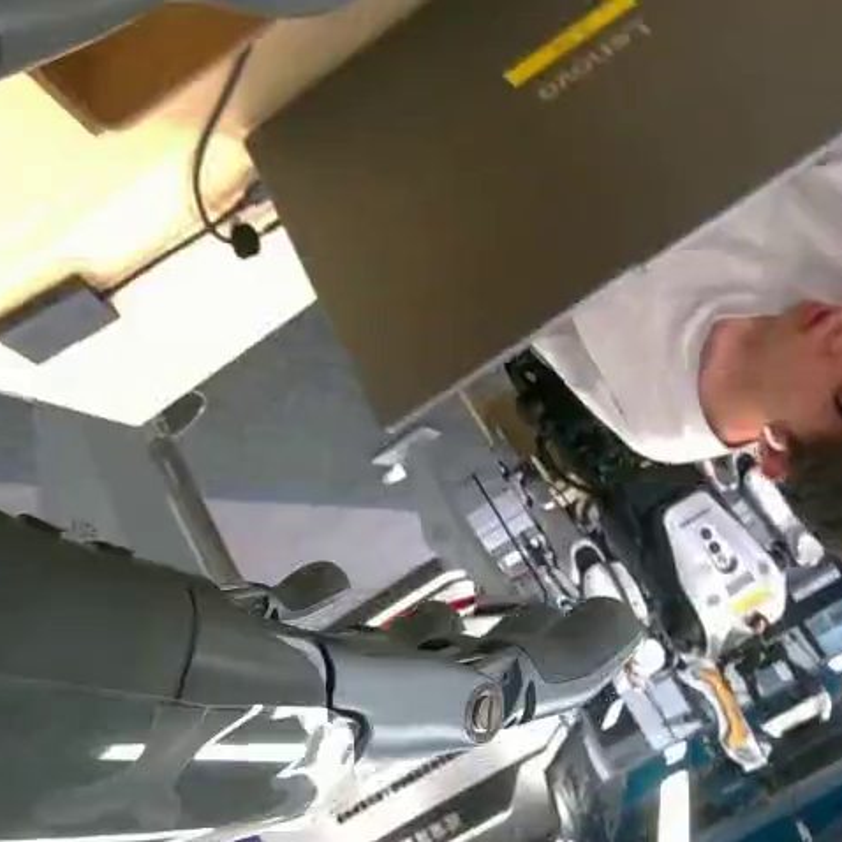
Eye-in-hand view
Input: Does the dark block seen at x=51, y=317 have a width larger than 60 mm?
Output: No.
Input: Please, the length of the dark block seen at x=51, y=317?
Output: Estimated 74 mm.
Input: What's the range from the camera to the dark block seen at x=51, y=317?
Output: Close to 512 mm.
